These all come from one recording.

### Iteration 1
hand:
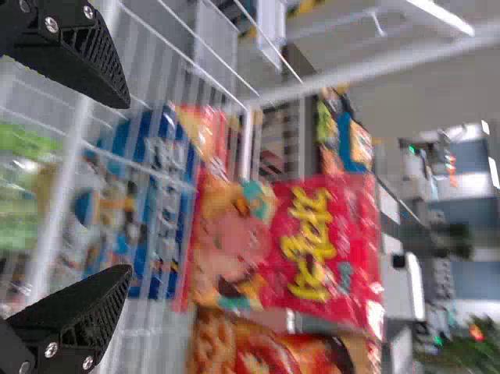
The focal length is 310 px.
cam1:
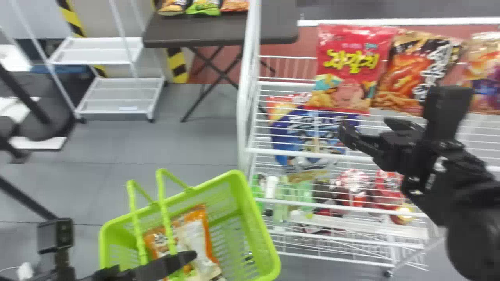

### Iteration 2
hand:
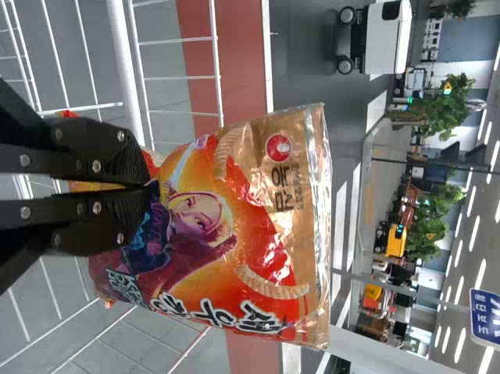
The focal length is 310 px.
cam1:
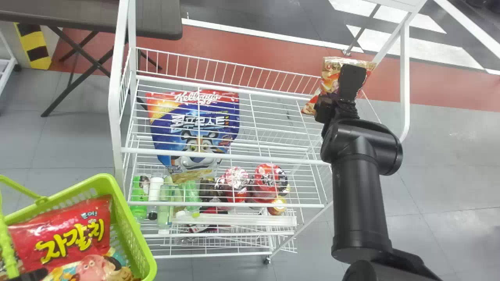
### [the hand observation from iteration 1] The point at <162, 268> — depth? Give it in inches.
about 15.6 inches

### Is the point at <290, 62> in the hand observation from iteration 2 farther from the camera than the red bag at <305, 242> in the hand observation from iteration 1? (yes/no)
yes

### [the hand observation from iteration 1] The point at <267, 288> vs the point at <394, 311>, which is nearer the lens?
the point at <267, 288>

